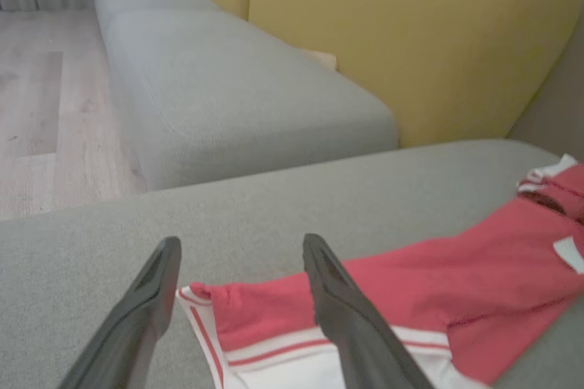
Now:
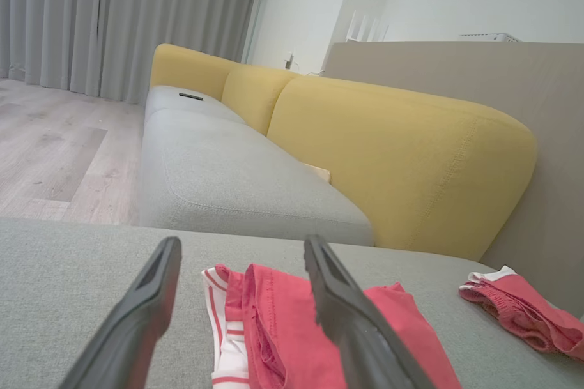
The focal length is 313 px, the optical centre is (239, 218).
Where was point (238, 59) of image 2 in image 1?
out of view
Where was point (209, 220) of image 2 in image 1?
[224, 155]
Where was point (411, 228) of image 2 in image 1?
[440, 114]
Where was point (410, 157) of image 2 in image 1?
[437, 26]
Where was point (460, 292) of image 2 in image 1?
[519, 194]
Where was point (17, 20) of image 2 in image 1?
out of view
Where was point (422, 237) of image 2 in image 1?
[453, 121]
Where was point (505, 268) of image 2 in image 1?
[565, 157]
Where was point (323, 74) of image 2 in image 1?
out of view
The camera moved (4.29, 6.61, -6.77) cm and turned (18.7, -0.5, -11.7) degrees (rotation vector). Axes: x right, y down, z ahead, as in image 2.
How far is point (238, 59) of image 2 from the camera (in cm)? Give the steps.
Match in image 1: out of view, so can't triangulate
Estimated depth ≈ 351.9 cm
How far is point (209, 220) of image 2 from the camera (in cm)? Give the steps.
Match in image 1: (224, 155)
Lens distortion: small
Without the rotation = (224, 155) rotated by (-18.7, 0.5, 11.7) degrees = (229, 256)
Shift in y = 256 - 220 = 36 px
Pixels from centre = 256 - 218 = 38 px
Depth = (focal length · move down - pixels from centre · move ahead) / shift = (313 · 6.61 - 38 · (-6.77)) / 36 = (2068.93 - (-257.26)) / 36 = 2326.19 / 36 = 64.6 cm
